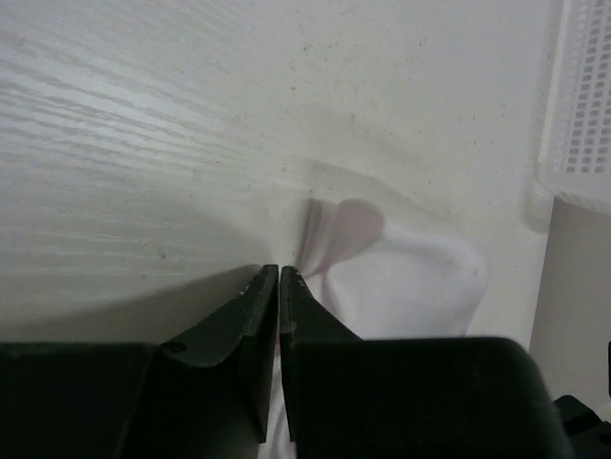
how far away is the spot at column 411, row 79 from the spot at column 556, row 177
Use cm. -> 35.2 centimetres.
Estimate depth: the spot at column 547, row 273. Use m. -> 0.664 metres.
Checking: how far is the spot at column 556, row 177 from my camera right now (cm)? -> 47.7 centimetres.
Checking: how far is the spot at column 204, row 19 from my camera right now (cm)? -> 11.7 centimetres.
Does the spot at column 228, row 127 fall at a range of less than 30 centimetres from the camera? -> Yes.
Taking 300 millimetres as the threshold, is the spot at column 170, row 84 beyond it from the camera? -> No.
